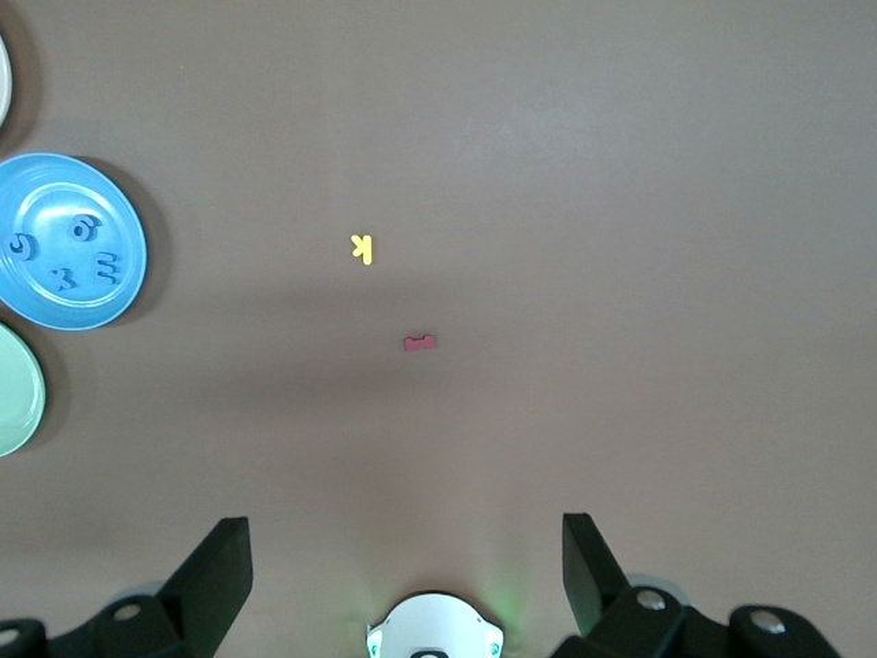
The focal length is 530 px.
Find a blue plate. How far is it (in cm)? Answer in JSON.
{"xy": [71, 232], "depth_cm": 60.6}
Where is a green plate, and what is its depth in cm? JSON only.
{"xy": [22, 387], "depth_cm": 64.8}
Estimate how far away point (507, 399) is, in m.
0.653
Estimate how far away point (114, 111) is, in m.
0.577
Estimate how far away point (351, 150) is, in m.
0.583
